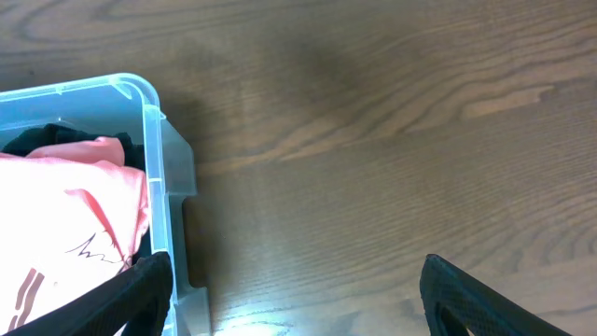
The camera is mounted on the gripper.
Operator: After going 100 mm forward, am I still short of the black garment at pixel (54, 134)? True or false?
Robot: True.
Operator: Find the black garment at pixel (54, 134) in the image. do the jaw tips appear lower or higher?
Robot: Lower.
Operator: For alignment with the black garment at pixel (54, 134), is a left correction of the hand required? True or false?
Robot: True.
